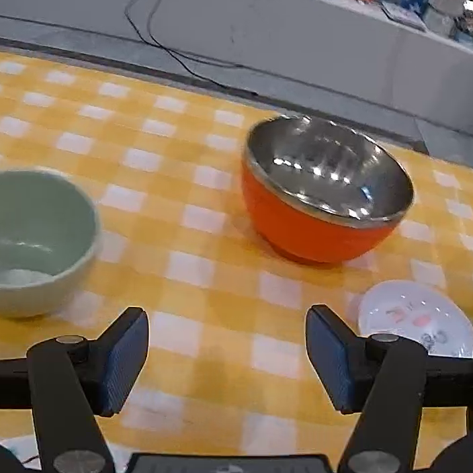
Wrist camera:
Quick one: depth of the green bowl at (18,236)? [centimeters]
roughly 28.7cm

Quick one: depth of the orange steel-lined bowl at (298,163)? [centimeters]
roughly 36.9cm

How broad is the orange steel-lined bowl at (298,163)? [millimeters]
roughly 117mm

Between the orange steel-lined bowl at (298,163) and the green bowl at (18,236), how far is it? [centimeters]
roughly 20.3cm

